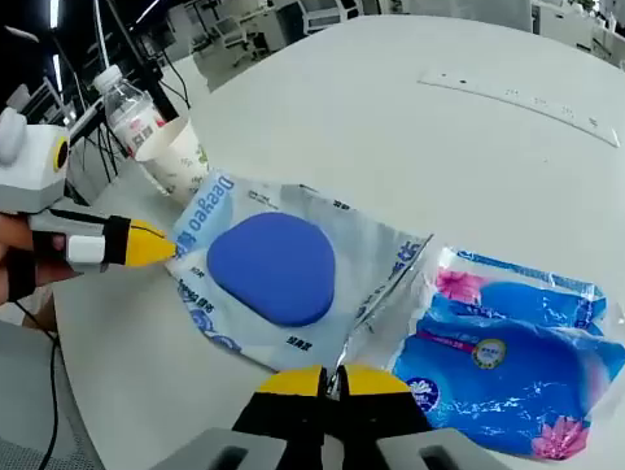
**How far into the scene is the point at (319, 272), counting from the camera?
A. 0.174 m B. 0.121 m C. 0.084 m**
A

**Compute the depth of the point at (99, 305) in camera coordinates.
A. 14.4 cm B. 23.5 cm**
B

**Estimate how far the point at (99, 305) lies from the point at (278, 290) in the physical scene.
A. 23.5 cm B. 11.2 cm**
A

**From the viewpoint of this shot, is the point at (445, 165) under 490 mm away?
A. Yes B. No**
A

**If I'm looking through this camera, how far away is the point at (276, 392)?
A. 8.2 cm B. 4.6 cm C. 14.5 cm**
A

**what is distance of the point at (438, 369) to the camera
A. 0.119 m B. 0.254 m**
A

